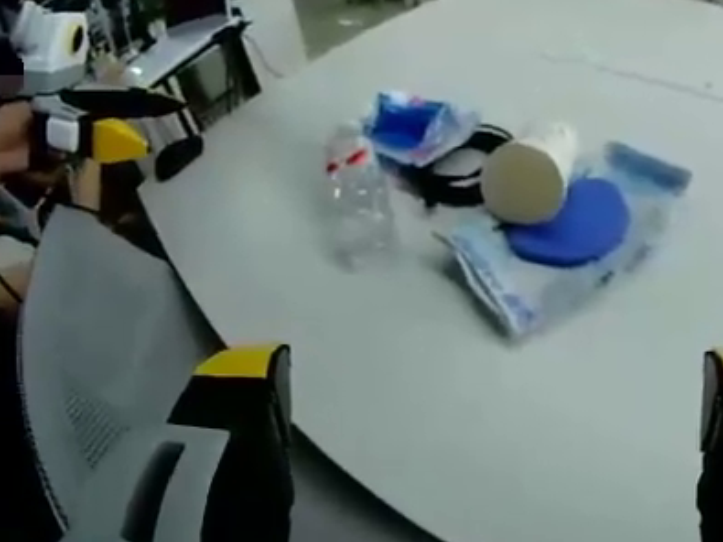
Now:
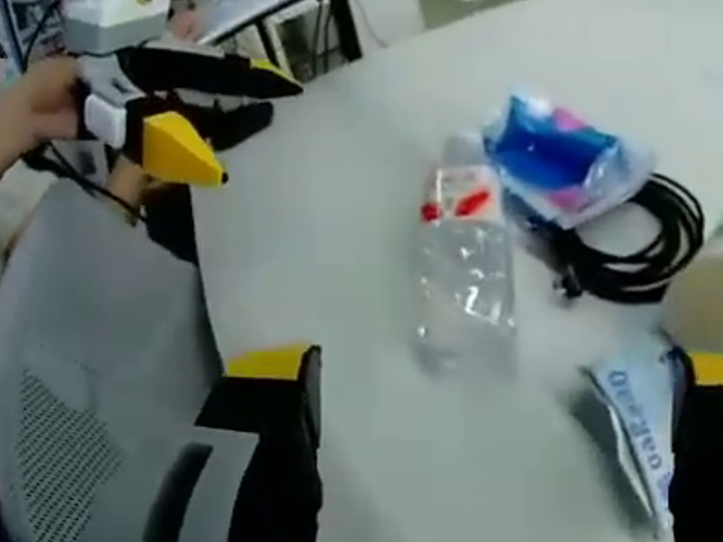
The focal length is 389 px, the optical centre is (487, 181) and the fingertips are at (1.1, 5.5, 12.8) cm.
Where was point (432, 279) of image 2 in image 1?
[336, 216]
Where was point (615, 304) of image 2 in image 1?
[460, 207]
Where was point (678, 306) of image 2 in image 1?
[487, 188]
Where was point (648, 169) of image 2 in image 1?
[475, 122]
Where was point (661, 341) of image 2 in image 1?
[490, 218]
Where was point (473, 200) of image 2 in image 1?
[355, 157]
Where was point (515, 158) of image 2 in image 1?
[388, 136]
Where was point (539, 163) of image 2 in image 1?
[404, 136]
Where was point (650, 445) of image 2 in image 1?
[491, 275]
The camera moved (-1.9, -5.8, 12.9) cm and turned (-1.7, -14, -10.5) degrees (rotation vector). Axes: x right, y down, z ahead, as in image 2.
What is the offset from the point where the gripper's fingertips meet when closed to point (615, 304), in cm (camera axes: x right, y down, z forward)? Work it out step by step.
Same point in image 1: (460, 207)
Lens distortion: too large to triangulate
Depth by eye ≈ 21.9 cm
Right of the camera ≈ 7.8 cm
Down from the camera ≈ 7.5 cm
From the fingertips = (right, down, depth) - fingertips = (7.8, 7.5, 21.9) - (1.1, 5.5, 12.8) = (6.7, 2.0, 9.1) cm
Between the fingers? no
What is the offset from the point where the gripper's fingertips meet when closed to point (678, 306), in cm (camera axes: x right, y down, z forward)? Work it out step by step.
Same point in image 1: (487, 188)
Lens distortion: too large to triangulate
Depth by eye ≈ 16.9 cm
Right of the camera ≈ 9.4 cm
Down from the camera ≈ 6.2 cm
From the fingertips = (right, down, depth) - fingertips = (9.4, 6.2, 16.9) - (1.1, 5.5, 12.8) = (8.3, 0.7, 4.1) cm
Between the fingers? no
